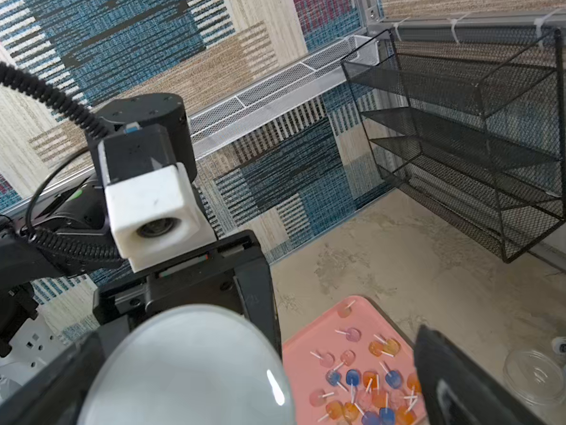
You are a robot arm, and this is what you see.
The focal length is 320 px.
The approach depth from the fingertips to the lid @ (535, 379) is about 6 in.
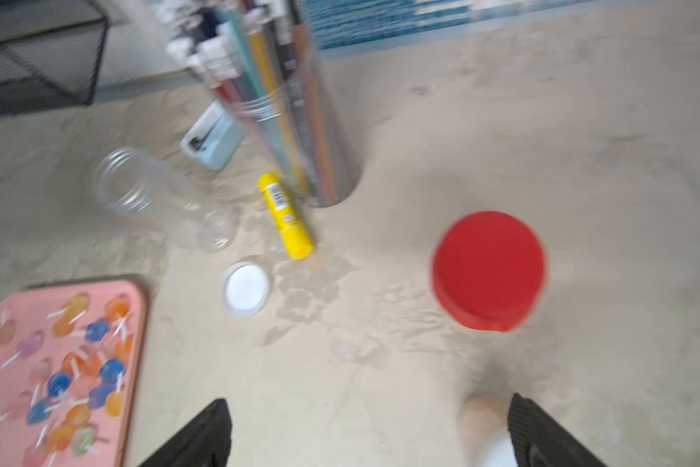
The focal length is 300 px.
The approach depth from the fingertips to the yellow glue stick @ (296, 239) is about 9 in.
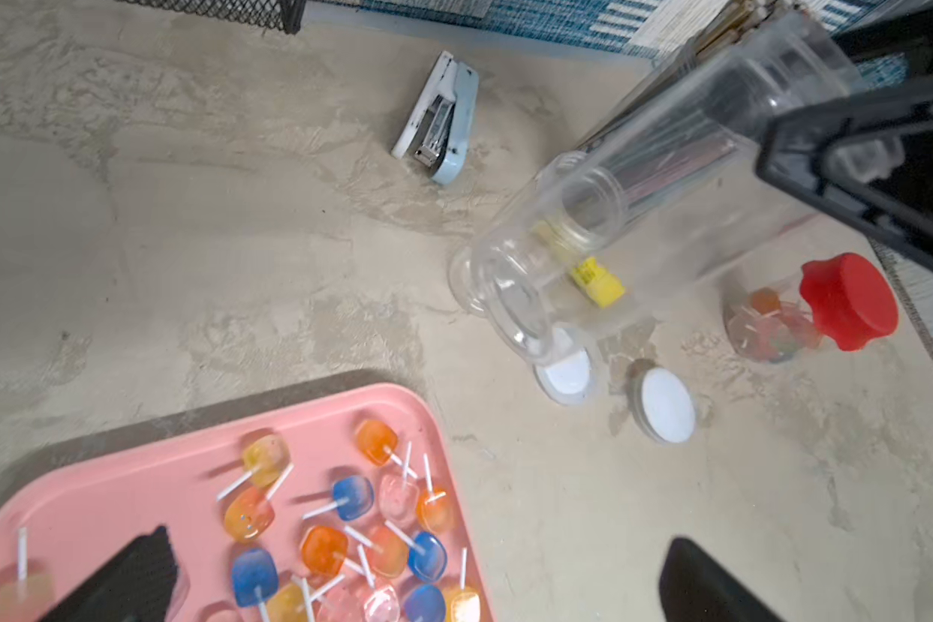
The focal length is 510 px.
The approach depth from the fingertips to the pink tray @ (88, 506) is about 4 in.
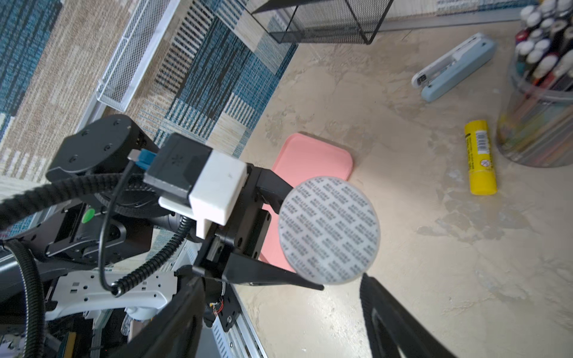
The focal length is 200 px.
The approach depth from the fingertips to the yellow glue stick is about 7 in.
